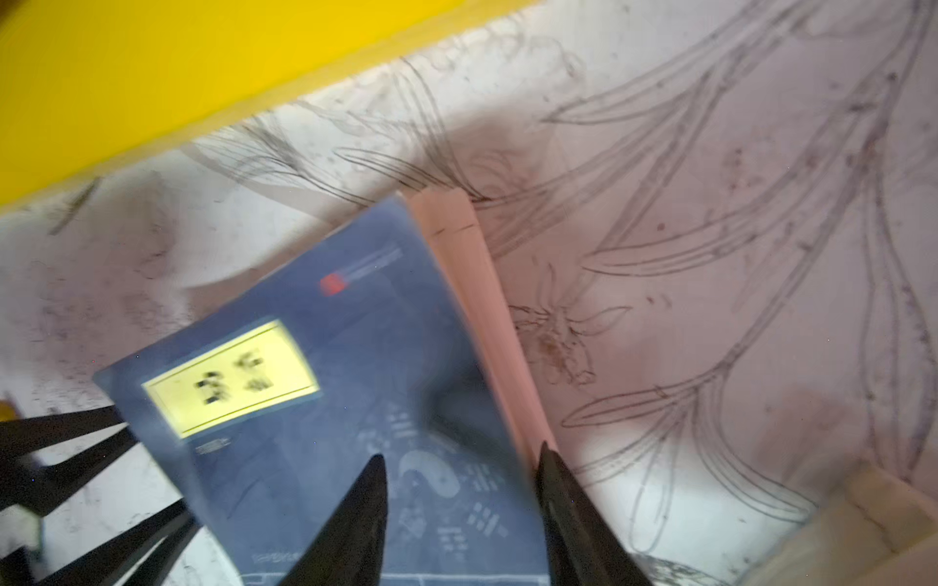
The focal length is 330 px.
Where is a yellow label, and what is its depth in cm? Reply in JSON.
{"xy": [255, 373], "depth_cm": 13.3}
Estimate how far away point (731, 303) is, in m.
0.09
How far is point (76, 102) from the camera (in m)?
0.19
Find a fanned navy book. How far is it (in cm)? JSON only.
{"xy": [330, 371], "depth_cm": 12.2}
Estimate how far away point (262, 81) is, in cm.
13.6
